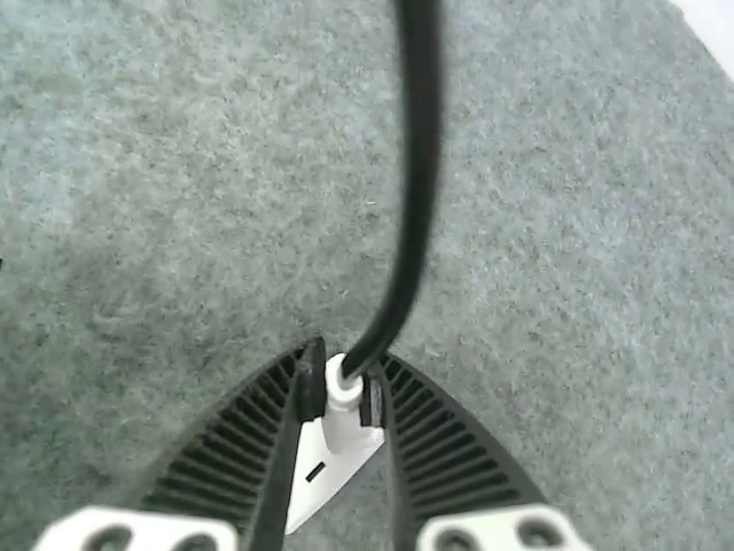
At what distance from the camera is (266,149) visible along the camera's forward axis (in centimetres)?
21.0

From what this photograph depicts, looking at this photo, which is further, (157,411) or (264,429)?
(157,411)

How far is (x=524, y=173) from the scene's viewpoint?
0.790 ft

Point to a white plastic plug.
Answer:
[326,456]

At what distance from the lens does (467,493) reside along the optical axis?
0.085 metres

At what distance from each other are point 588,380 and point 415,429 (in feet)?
0.463

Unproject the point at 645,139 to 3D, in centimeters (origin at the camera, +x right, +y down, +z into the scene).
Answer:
(14.4, -6.6, 26.7)

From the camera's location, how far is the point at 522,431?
0.199 metres

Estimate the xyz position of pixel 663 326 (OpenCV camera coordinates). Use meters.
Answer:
(0.134, 0.025, 0.232)

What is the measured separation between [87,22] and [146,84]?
0.036 metres

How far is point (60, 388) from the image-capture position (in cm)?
16.2

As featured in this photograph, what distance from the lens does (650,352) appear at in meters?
0.226

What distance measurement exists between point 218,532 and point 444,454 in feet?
0.132

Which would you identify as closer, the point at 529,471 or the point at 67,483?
the point at 67,483

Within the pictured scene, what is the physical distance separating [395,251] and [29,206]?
0.131 meters

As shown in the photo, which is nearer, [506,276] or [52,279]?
[52,279]

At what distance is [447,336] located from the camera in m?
0.202

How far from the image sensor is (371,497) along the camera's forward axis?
0.177m
